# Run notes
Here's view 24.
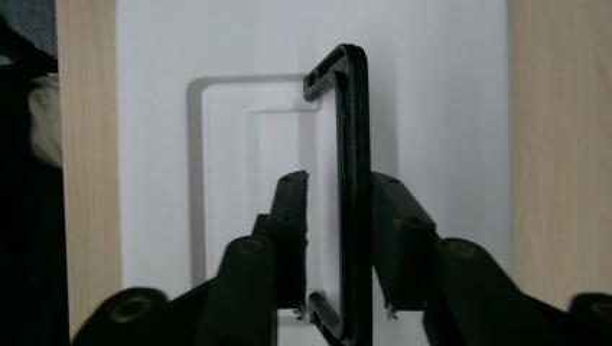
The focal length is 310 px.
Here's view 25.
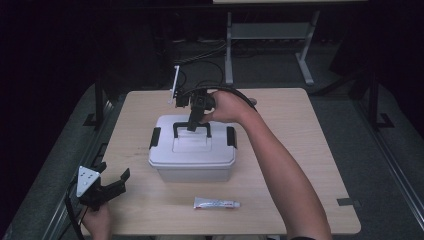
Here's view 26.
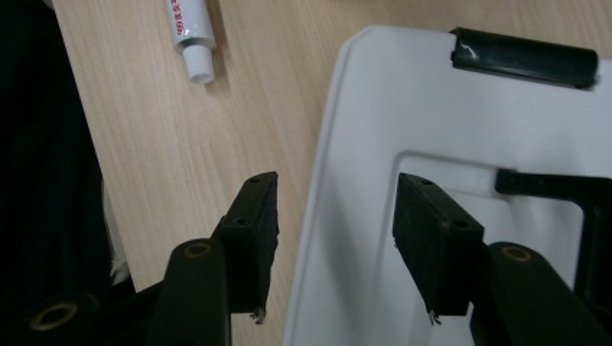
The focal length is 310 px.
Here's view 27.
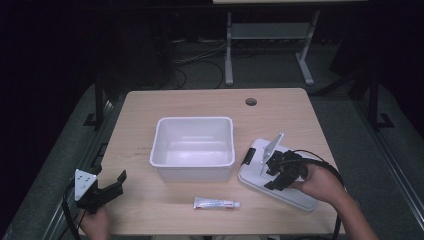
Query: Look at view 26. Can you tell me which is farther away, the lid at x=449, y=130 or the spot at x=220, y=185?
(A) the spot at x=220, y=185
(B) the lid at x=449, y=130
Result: A
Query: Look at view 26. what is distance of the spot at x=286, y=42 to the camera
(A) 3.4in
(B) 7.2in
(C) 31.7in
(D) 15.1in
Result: B
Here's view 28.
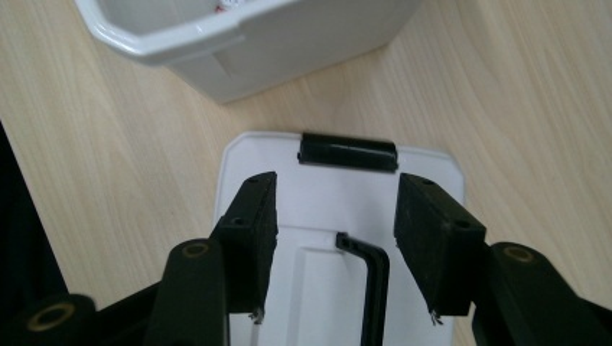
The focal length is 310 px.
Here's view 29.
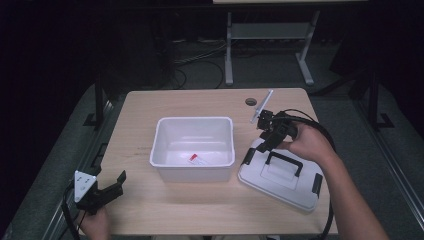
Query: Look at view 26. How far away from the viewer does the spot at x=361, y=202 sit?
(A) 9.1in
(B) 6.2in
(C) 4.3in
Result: B
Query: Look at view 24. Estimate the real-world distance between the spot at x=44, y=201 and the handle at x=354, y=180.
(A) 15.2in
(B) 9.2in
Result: A
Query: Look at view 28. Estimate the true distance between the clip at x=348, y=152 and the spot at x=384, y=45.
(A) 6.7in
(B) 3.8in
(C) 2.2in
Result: B
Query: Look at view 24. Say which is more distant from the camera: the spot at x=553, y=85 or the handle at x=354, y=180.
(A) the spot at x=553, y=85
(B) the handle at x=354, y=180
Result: A
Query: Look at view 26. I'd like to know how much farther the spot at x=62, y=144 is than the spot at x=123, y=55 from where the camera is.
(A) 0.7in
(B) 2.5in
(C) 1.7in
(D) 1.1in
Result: B
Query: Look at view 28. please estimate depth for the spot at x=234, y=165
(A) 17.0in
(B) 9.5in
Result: B
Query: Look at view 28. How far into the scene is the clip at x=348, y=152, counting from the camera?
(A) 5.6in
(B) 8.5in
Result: B
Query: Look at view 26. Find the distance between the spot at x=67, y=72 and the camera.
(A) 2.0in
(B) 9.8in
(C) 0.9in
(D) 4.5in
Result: B
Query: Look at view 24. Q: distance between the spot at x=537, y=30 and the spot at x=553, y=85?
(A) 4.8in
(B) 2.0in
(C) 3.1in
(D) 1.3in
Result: B
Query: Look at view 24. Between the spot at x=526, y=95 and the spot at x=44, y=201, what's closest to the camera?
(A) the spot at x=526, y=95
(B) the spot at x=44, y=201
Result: A
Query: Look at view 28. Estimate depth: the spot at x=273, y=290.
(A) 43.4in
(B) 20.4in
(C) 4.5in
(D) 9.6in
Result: D
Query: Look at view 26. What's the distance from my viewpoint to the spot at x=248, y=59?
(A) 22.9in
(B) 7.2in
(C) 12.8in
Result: B
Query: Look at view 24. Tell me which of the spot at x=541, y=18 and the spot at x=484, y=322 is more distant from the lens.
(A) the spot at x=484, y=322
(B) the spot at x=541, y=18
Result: B
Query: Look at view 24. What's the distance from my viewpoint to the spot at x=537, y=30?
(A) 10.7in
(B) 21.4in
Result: A
